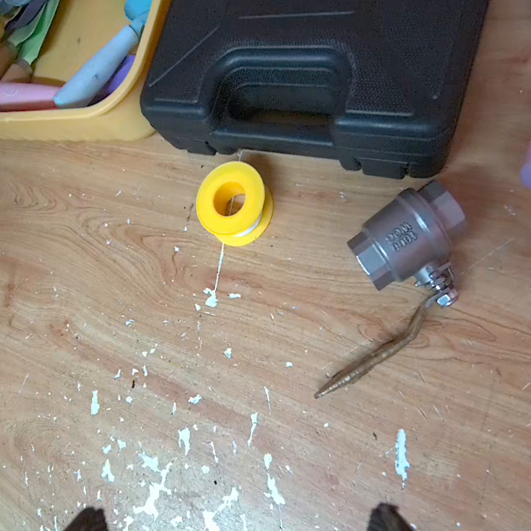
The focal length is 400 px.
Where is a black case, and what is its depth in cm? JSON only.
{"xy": [315, 55], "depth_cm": 26.4}
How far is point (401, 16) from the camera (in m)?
0.245
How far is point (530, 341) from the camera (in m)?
0.242
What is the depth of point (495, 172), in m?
0.267
